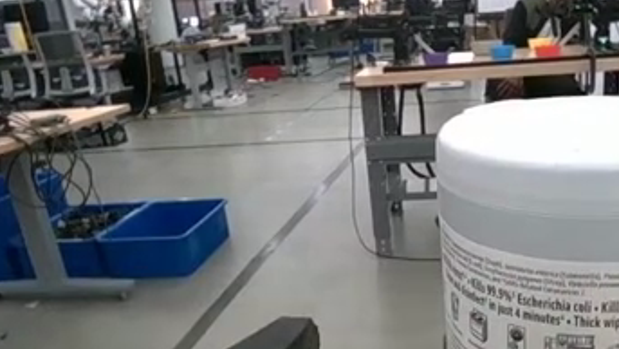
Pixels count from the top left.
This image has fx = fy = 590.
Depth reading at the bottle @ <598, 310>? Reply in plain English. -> Around 16 cm.
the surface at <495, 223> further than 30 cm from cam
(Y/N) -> N.
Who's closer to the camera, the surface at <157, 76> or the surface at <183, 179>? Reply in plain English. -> The surface at <183, 179>, it seems.
